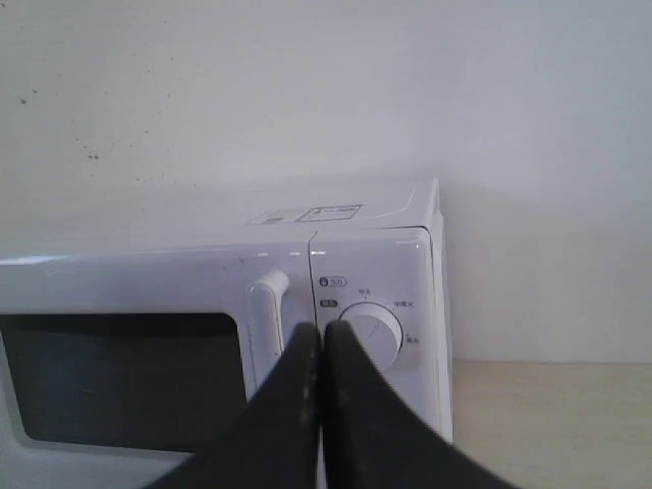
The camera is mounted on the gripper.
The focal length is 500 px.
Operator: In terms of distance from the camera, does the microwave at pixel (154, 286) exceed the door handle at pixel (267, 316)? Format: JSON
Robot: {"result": true}
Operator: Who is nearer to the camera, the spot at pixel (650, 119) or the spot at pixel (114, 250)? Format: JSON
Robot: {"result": "spot at pixel (114, 250)"}
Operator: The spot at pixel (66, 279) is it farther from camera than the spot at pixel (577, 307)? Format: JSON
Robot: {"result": false}
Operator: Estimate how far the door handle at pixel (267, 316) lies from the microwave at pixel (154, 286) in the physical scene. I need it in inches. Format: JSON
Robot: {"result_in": 4.4}
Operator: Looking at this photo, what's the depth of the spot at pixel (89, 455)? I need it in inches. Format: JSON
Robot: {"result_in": 17.6}
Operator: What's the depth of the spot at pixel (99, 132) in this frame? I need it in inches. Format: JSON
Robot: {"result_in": 28.6}
